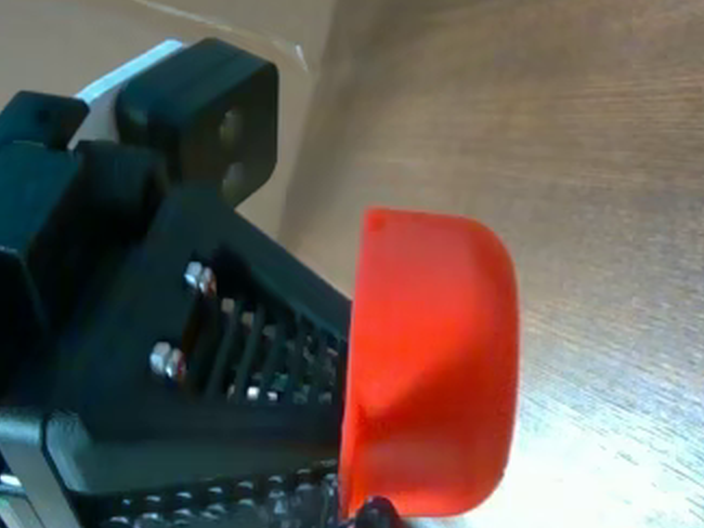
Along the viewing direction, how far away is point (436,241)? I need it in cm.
I'd estimate 11.5 cm.

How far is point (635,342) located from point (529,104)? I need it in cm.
My estimate is 15.7 cm.

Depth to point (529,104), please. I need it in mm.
I'd estimate 372 mm.

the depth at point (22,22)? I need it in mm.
About 732 mm from the camera.

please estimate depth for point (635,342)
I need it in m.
About 0.265 m.

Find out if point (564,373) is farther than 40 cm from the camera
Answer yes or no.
no

